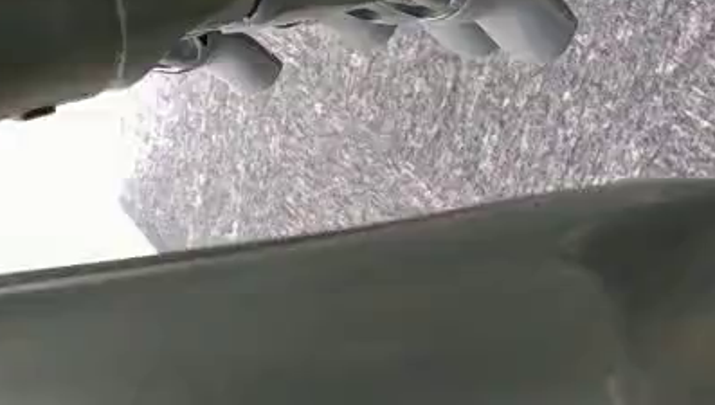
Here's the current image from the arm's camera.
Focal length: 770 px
The distance from the camera to the spot at <492, 146> exceeds that to the spot at <697, 137> by 178 millimeters.
The segment joining the spot at <330, 215> and the spot at <416, 110> has a length of 237 millimeters.
Of the spot at <618, 143> and the spot at <416, 110>, the one farther from the camera is the spot at <416, 110>.
Between the spot at <330, 215> and the spot at <649, 11>, the one closer to the camera is the spot at <649, 11>.
From the viewpoint of this photo, the spot at <402, 173> is 944 millimeters away.
The direct distance between the spot at <697, 137> and the spot at <492, 146> works out to 228 millimeters.
